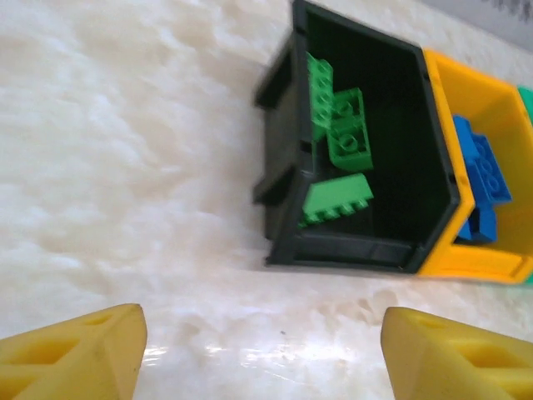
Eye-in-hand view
1. What's the spacing between the jaw tips and the black bin at column 279, row 179?
roughly 12.0 cm
